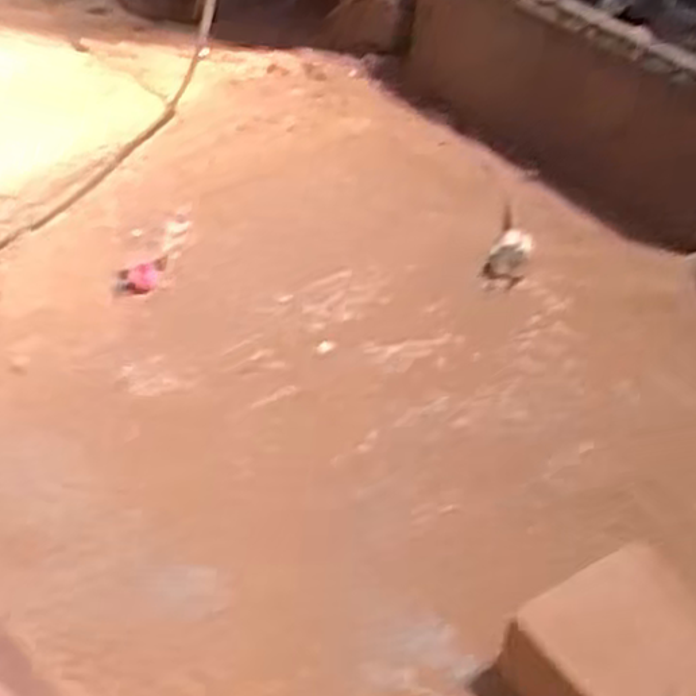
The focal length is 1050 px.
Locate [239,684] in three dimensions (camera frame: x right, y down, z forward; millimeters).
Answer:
(-70, 217, 670)

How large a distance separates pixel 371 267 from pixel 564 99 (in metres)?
0.32

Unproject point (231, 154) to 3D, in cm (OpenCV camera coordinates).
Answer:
(-13.4, -22.2, 120.8)

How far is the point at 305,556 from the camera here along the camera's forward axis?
75.3 centimetres

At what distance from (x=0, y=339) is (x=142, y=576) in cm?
30.9

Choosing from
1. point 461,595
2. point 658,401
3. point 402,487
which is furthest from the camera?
point 658,401

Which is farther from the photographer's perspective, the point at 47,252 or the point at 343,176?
the point at 343,176

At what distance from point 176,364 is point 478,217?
1.236 feet

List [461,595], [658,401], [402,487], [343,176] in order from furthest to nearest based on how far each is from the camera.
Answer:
[343,176]
[658,401]
[402,487]
[461,595]

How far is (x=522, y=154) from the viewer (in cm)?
121.7

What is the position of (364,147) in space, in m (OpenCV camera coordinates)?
(0.020, -0.234, 1.229)

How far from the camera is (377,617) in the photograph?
0.71 meters

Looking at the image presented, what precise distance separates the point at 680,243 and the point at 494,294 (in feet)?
0.77

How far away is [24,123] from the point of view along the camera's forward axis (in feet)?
4.38

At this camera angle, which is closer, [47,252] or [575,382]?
[575,382]

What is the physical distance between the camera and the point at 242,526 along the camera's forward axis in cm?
77.6

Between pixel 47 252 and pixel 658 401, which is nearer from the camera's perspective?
pixel 658 401

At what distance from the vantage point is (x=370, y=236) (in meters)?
1.05

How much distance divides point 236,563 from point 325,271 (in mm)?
351

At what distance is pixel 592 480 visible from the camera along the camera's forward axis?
0.83 meters

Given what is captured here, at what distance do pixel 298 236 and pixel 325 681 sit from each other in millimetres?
517

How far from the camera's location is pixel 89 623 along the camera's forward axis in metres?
0.70

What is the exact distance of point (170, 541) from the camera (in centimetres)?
75.9
